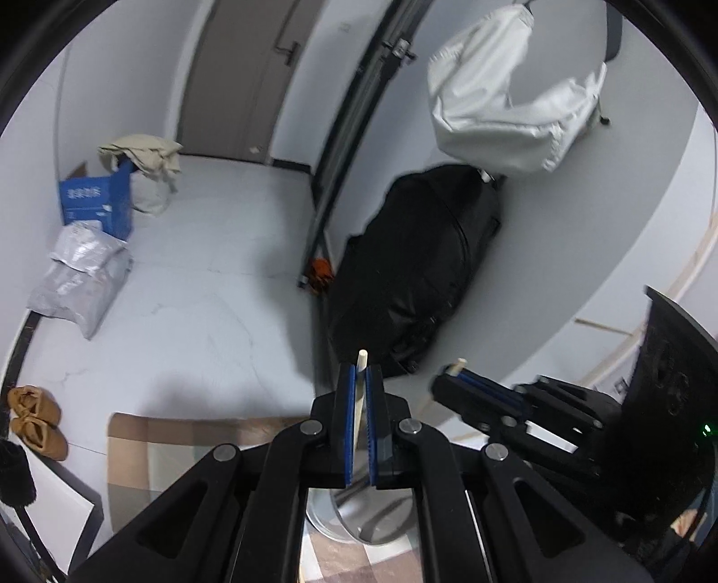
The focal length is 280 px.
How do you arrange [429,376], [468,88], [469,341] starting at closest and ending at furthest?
[468,88]
[469,341]
[429,376]

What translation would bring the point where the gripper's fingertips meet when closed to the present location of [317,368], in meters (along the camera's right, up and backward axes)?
(-0.138, -0.179, -0.790)

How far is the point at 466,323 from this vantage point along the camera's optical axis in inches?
18.98

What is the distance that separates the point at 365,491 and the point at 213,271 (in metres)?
1.075

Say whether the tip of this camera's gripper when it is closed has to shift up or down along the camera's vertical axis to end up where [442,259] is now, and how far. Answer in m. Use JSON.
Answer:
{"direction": "up", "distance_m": 0.102}

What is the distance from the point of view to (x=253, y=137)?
183.1 cm

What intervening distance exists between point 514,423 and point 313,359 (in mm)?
867

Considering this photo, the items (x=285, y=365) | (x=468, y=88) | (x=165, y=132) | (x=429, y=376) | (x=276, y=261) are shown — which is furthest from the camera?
(x=165, y=132)

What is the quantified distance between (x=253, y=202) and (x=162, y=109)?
3.815 ft

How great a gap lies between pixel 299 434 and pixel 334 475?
0.65 inches

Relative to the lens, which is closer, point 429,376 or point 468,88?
point 468,88

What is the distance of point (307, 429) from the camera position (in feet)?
0.251

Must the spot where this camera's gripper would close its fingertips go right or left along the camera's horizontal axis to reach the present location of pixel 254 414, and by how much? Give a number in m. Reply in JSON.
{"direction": "left", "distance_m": 0.301}

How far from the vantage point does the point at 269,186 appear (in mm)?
1742

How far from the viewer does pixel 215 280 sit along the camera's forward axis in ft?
3.294

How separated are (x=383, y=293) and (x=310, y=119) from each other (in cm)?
205.2

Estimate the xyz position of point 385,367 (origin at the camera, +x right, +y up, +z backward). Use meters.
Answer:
(0.054, -0.124, -0.546)

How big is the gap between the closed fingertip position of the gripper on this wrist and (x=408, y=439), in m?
0.060

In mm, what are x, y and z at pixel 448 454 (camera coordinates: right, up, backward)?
(24, -40, -64)

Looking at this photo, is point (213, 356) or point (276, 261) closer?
point (213, 356)

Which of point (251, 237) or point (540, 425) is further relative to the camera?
point (251, 237)

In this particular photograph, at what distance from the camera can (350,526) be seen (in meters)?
0.173

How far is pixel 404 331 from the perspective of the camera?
0.477 meters

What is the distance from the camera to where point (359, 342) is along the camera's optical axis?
1.774ft

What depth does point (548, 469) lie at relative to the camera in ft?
0.284

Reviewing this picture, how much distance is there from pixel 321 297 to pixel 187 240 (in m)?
0.702

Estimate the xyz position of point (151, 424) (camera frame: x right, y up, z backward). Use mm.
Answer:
(-264, -150, -256)
